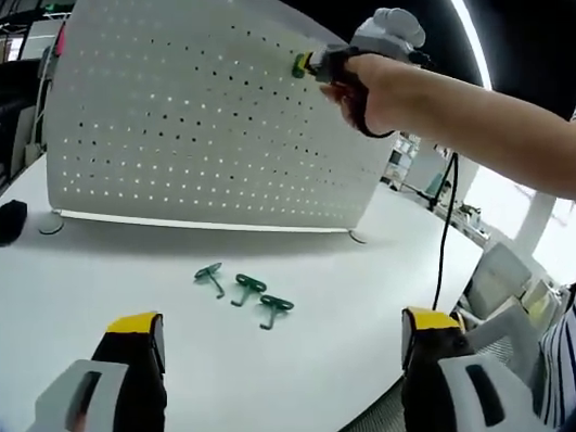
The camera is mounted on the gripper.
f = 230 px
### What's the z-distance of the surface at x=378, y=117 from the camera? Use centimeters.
18.7 cm.

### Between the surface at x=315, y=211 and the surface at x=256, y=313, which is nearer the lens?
The surface at x=256, y=313.

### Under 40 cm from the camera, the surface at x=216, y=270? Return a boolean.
True

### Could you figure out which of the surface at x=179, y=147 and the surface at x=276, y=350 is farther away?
The surface at x=179, y=147.

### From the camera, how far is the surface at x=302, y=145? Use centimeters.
40.6 cm.

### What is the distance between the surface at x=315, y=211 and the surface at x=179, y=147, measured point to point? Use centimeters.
32.0 cm.

